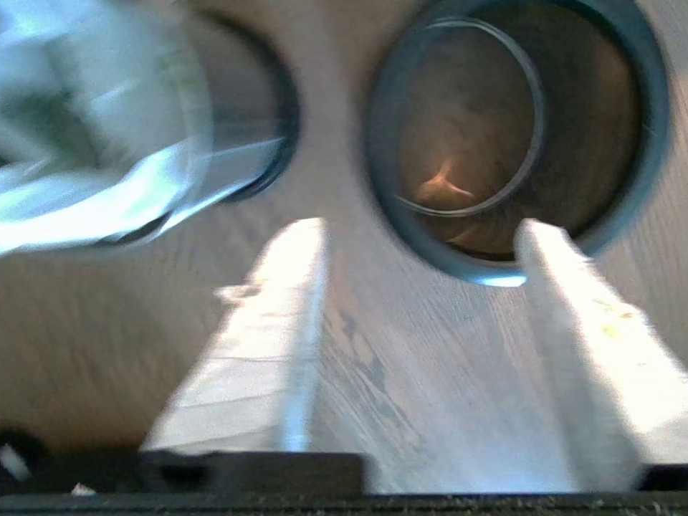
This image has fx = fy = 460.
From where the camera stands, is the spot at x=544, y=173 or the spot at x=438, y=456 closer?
The spot at x=544, y=173
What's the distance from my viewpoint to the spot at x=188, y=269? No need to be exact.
0.67 meters
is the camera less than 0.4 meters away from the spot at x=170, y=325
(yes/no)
No
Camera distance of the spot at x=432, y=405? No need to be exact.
0.73 meters
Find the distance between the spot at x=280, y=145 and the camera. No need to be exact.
0.61 meters
